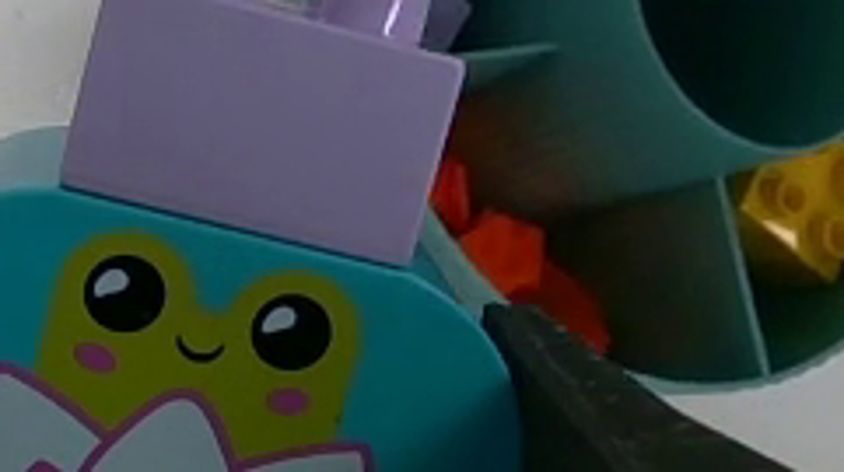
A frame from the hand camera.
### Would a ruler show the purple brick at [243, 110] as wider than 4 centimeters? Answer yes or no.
No.

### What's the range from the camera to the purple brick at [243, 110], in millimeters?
116 millimeters.

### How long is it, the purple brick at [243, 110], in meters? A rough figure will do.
0.03 meters.

